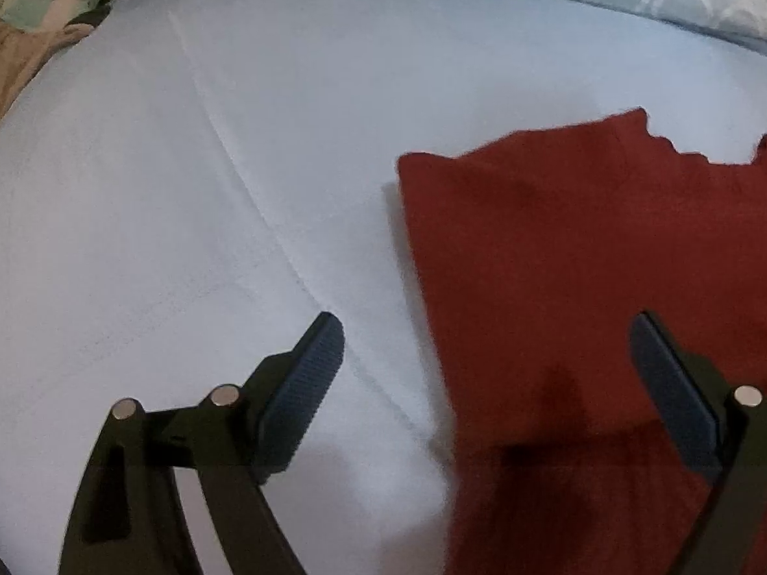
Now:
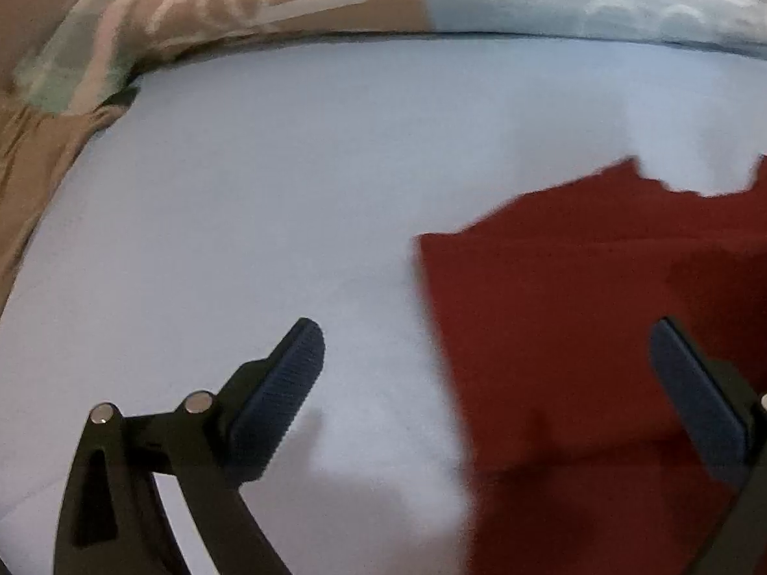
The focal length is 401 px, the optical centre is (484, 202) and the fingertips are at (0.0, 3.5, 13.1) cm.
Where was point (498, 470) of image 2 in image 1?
[478, 448]
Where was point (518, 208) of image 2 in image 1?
[518, 145]
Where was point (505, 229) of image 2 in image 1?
[503, 164]
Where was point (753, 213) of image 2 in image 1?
[755, 186]
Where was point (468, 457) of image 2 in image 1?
[447, 430]
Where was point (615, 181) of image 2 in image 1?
[620, 131]
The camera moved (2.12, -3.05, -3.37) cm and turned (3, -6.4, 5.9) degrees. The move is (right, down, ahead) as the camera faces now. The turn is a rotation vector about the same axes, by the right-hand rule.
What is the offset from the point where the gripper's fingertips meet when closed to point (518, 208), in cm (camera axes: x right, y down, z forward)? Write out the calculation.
Same point in image 1: (518, 145)
Lens distortion: small
With the camera's turn undone = (518, 145) rotated by (-3, 6.4, -5.9) degrees = (558, 160)
Disparity in y = 160 − 208 = -48 px
Pixels from centre = 160 − 202 = -42 px
Depth = (focal length × move down − pixels from centre × move ahead) / disparity = (401 × (-3.05) − (-42) × (-3.37)) / (-48) = (-1223.05 − 141.54) / (-48) = -1364.59 / (-48) = 28.4 cm
Right of the camera = (x − centre x) × depth / focal length = (518 − 484) × 28.4 / 401 = 2.4 cm
Down from the camera = (y − centre y) × depth / focal length = (208 − 202) × 28.4 / 401 = 0.4 cm
From the fingertips = (right, down, depth) − fingertips = (2.4, 0.4, 28.4) − (0.0, 3.5, 13.1) = (2.4, -3.1, 15.3) cm
Between the fingers? no
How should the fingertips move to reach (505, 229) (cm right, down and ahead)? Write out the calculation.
Same point in image 1: (503, 164)
Lens distortion: small
With the camera's turn undone = (503, 164) rotated by (-3, 6.4, -5.9) degrees = (545, 181)
Disparity in y = 181 − 229 = -48 px
Pixels from centre = 181 − 202 = -21 px
Depth = (focal length × move down − pixels from centre × move ahead) / disparity = (401 × (-3.05) − (-21) × (-3.37)) / (-48) = (-1223.05 − 70.77) / (-48) = -1293.82 / (-48) = 27.0 cm
Right of the camera = (x − centre x) × depth / focal length = (505 − 484) × 27.0 / 401 = 1.4 cm
Down from the camera = (y − centre y) × depth / focal length = (229 − 202) × 27.0 / 401 = 1.8 cm
From the fingertips = (right, down, depth) − fingertips = (1.4, 1.8, 27.0) − (0.0, 3.5, 13.1) = (1.4, -1.7, 13.9) cm
Between the fingers? no
